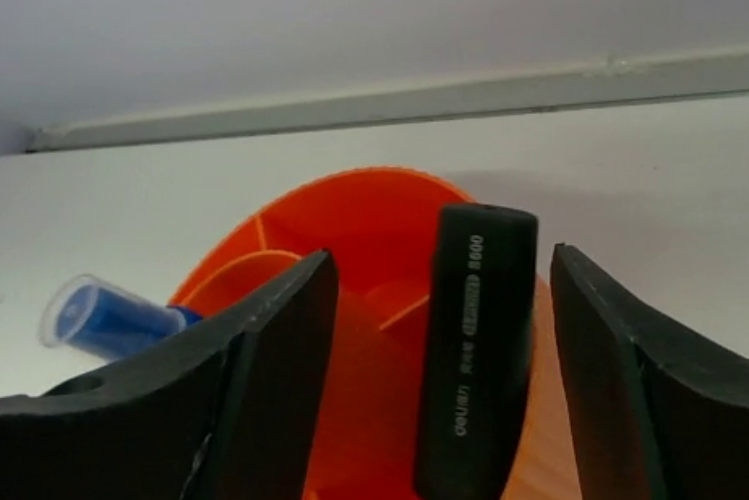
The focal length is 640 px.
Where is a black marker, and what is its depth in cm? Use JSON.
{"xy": [474, 356], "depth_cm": 14.9}
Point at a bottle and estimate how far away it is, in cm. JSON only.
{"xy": [102, 314], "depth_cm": 14.1}
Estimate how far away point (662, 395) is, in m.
0.071
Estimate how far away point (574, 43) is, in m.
0.343
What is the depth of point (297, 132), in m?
0.467
